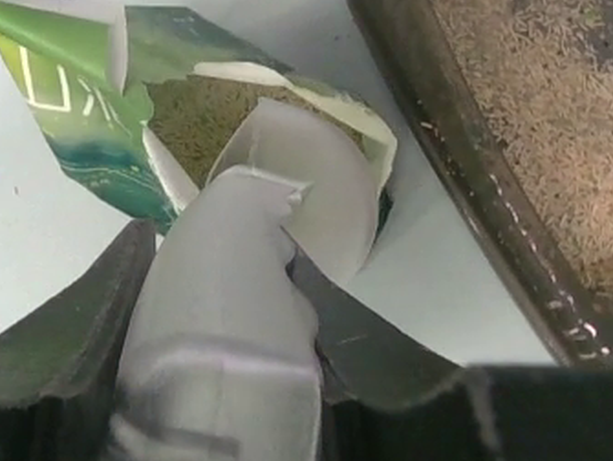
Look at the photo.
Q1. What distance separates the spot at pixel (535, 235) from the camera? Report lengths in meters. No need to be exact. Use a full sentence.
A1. In camera coordinates, the spot at pixel (535, 235) has a depth of 0.40 m.

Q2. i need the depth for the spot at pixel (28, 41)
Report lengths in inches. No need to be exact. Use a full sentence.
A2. In this image, the depth of the spot at pixel (28, 41) is roughly 8 in.

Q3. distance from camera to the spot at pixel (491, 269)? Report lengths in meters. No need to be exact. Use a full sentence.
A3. From where the picture was taken, the spot at pixel (491, 269) is about 0.49 m away.

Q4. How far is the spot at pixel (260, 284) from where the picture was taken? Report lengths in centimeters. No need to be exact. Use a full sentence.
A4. From where the picture was taken, the spot at pixel (260, 284) is about 10 cm away.

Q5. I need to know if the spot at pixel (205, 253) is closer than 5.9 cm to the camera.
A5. no

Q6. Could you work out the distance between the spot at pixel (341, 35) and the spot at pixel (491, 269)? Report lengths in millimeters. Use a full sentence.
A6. A straight line from the spot at pixel (341, 35) to the spot at pixel (491, 269) would be 190 mm long.

